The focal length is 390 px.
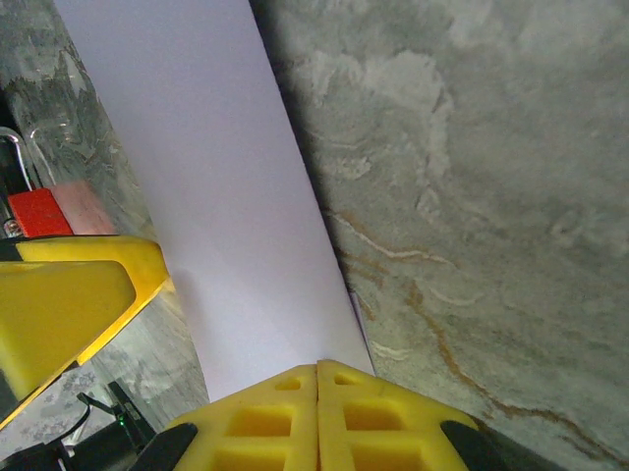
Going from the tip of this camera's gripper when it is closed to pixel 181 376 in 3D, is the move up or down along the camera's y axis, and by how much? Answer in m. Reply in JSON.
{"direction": "down", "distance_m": 0.042}

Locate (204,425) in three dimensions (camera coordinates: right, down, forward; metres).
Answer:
(-0.018, 0.032, 0.063)

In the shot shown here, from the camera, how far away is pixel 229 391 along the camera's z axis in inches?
5.79

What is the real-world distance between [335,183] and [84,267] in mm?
89

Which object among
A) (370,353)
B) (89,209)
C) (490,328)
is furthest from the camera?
(89,209)

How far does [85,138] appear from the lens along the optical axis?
7.21 inches

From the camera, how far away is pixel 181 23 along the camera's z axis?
85 millimetres

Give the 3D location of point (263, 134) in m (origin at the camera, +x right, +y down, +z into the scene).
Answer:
(-0.010, -0.020, 0.077)

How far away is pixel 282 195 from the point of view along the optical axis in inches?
3.15

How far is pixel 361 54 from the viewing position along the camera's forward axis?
55mm

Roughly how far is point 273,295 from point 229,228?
0.02 meters

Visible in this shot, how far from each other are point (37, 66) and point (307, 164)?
213 millimetres

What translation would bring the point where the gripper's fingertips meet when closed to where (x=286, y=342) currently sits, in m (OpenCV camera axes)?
(-0.009, -0.007, 0.008)

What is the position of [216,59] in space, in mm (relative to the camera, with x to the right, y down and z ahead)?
(-21, -37, 80)

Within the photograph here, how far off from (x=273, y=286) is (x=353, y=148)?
4.5 cm

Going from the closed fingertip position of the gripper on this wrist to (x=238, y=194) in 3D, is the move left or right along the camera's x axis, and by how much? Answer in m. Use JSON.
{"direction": "left", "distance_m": 0.020}

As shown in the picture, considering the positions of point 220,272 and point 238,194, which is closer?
point 238,194

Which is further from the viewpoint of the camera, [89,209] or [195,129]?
[89,209]

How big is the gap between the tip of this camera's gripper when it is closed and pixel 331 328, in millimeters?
18

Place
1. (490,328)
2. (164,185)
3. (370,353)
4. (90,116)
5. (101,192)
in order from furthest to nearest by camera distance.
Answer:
1. (101,192)
2. (90,116)
3. (164,185)
4. (370,353)
5. (490,328)

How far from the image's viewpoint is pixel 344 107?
0.06m

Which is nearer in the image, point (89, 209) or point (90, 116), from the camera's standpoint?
point (90, 116)

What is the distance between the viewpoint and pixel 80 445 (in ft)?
1.34

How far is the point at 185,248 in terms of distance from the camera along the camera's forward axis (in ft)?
0.42

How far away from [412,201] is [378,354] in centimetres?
3.5

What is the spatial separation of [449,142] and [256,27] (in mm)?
41

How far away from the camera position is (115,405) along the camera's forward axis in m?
0.48
